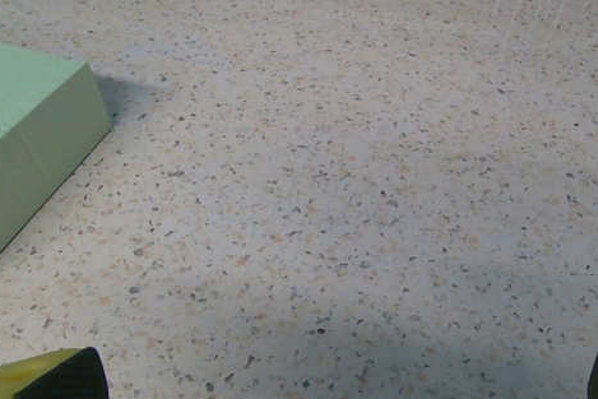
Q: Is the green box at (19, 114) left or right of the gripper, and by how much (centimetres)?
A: It's 13.2 centimetres left.
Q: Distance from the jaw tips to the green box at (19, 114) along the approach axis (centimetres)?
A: Around 12.5 centimetres forward.
